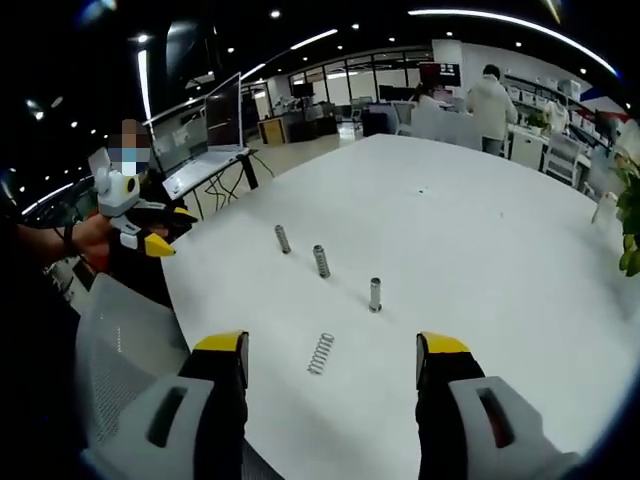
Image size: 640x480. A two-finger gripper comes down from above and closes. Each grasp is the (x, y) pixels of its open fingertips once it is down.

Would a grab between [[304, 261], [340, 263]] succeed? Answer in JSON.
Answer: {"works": true}

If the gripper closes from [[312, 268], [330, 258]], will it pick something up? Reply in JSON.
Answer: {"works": true}

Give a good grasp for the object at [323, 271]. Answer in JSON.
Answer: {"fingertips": [[307, 265], [335, 261]]}

